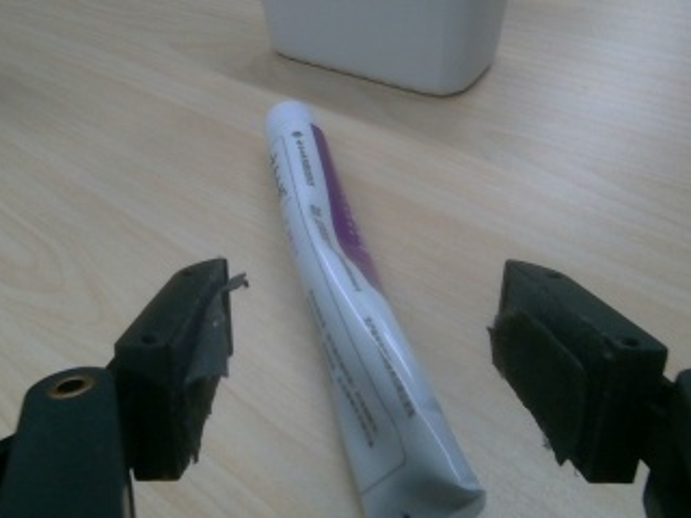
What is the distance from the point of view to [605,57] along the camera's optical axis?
0.287m

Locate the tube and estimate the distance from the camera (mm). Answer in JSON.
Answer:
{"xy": [350, 314], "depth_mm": 137}

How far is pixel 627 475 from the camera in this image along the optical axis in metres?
0.073

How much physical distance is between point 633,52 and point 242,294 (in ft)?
0.895

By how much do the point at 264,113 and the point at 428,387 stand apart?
20.2 centimetres

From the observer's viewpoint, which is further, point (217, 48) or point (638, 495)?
point (217, 48)

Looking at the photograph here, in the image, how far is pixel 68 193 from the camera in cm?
23.8

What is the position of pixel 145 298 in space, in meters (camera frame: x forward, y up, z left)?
(0.190, -0.017, 0.083)

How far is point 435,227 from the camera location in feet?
0.680

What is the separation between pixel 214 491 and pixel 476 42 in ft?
0.784

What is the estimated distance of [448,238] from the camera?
0.667 feet

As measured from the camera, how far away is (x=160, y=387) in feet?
0.216

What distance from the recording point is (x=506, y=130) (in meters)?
0.248

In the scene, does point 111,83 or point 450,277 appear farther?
point 111,83

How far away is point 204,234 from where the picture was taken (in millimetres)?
212

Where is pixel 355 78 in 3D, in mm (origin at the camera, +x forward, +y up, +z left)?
(289, 111, -6)

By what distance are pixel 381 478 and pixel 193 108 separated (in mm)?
240

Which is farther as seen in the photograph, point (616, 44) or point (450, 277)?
point (616, 44)
